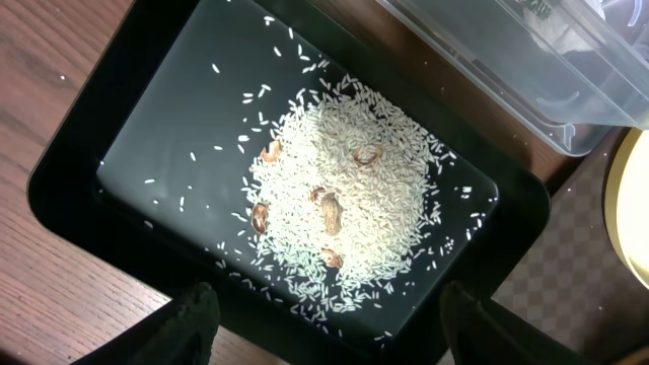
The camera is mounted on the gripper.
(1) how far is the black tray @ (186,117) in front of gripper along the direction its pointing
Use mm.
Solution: 141
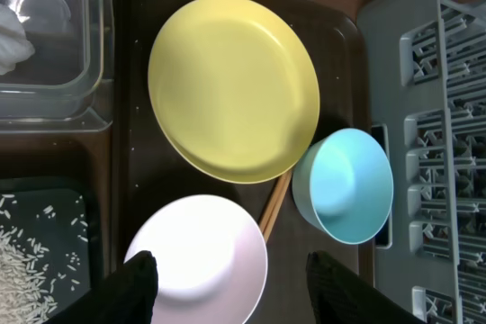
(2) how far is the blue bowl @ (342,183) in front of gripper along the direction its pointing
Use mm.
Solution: 234
